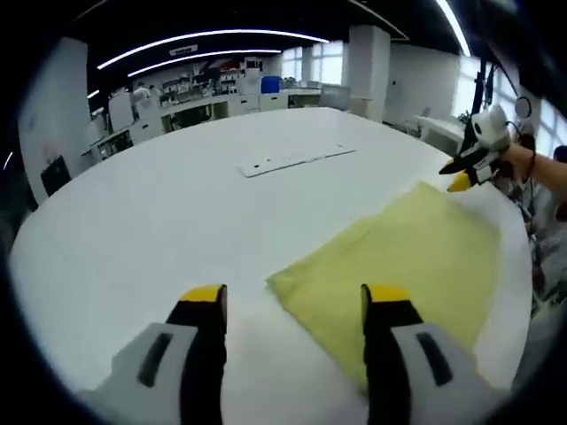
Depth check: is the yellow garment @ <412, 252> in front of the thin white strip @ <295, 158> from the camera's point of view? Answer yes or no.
Yes
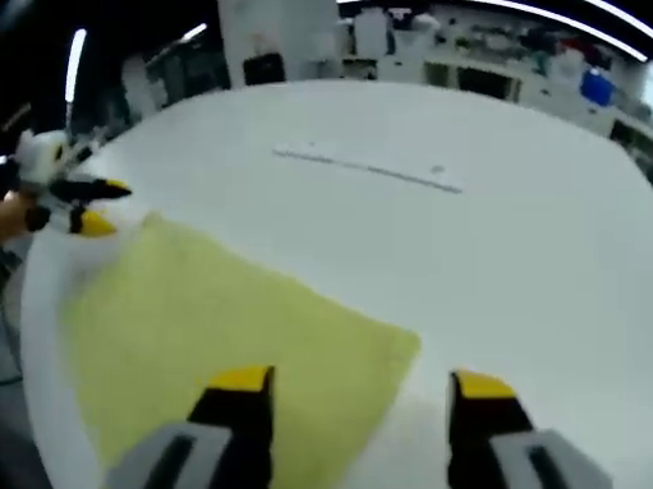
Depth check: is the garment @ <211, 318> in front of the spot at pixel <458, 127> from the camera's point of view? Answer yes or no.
Yes
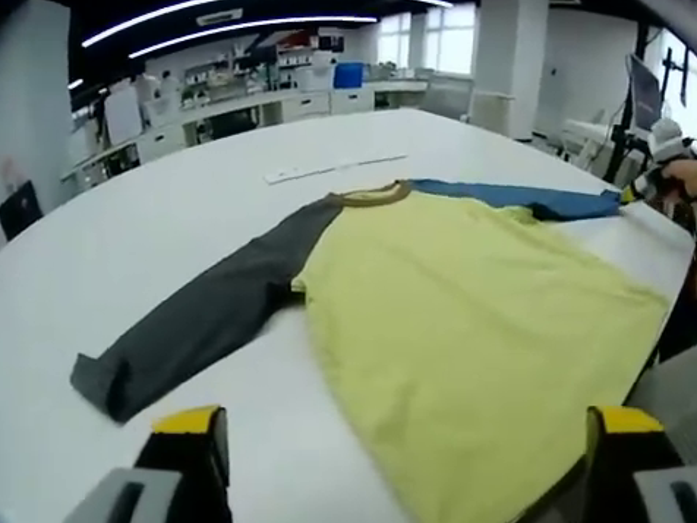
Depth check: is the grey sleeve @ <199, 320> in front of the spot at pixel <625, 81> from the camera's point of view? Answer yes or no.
Yes
